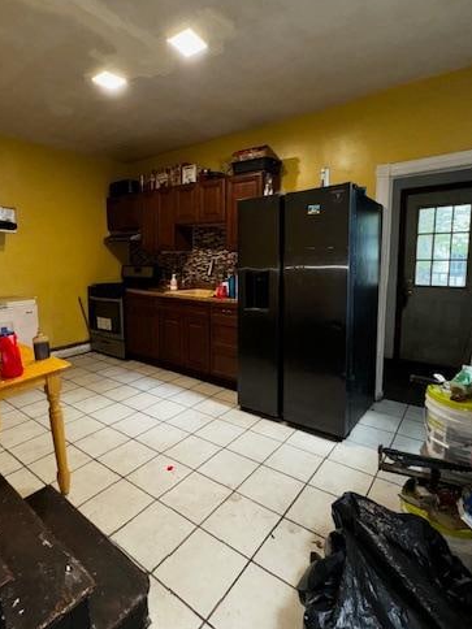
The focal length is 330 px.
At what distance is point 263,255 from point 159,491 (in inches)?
69.8

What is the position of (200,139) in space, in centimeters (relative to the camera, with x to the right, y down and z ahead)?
(-43, -213, 385)

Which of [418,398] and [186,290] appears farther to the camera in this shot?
[186,290]

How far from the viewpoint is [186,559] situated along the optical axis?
5.14 feet

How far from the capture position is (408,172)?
273 cm

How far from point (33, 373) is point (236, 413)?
5.73 ft

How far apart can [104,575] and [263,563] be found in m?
0.70

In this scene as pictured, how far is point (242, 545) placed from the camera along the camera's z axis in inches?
65.0

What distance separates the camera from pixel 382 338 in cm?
308

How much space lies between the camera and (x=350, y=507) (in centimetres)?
135

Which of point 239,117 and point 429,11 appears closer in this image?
point 429,11

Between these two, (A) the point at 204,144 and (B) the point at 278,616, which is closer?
(B) the point at 278,616

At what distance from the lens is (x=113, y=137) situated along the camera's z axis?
368 cm

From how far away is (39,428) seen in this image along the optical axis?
2618 mm

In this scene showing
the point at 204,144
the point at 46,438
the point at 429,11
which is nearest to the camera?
the point at 429,11

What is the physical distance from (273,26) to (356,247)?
1.48 metres

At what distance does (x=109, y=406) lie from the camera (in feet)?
9.97

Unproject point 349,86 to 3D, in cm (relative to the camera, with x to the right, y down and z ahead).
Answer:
(92, -188, 264)

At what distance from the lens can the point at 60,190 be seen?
13.3 ft

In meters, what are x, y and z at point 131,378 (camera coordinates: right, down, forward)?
(-1.19, 0.71, 3.73)

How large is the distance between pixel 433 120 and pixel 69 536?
3535 millimetres

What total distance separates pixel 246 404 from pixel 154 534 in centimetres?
139

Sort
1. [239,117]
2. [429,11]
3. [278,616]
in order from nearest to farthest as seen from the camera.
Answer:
[278,616]
[429,11]
[239,117]
